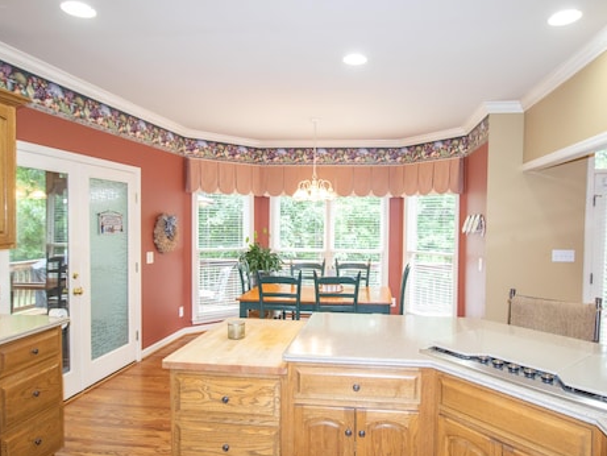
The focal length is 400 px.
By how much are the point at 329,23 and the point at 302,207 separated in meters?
3.51

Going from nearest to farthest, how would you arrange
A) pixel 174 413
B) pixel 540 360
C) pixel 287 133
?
1. pixel 540 360
2. pixel 174 413
3. pixel 287 133

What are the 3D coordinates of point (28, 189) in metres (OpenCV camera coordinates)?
(-2.03, -0.28, 3.14)

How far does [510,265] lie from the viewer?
3547 millimetres

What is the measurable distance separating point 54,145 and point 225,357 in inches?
98.0

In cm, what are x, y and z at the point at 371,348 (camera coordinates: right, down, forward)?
(33, 58, 186)

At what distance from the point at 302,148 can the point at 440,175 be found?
1.94m

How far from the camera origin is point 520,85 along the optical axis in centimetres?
318

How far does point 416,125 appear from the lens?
4585 millimetres

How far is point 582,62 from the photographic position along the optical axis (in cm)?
258

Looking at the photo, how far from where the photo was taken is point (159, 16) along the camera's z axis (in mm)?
2376

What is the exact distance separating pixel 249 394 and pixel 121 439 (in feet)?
5.07

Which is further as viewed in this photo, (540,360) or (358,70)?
(358,70)

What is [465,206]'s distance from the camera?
4.63 m

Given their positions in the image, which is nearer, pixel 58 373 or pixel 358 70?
pixel 58 373

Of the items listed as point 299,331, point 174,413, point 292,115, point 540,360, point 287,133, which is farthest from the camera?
point 287,133

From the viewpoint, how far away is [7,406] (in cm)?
217

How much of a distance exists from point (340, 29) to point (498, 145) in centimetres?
203

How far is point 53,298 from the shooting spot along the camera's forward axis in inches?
131

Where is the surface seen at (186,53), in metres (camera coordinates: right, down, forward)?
(-0.79, -1.18, 2.85)

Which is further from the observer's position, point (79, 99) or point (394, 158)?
point (394, 158)

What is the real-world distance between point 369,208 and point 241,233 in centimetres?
183

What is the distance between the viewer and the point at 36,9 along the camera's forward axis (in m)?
2.37
